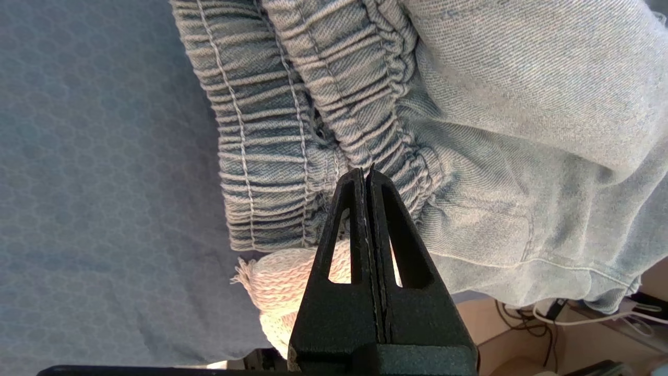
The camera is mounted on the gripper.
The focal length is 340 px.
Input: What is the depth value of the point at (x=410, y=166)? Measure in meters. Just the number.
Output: 0.154
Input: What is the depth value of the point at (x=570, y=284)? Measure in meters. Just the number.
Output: 0.242
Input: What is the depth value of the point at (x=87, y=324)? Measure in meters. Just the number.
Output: 0.169
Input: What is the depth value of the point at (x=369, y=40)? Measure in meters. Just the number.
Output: 0.119
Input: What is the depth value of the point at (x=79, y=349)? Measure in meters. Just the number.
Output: 0.170
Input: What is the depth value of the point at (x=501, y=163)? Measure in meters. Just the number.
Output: 0.174
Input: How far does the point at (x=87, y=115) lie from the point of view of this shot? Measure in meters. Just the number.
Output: 0.151
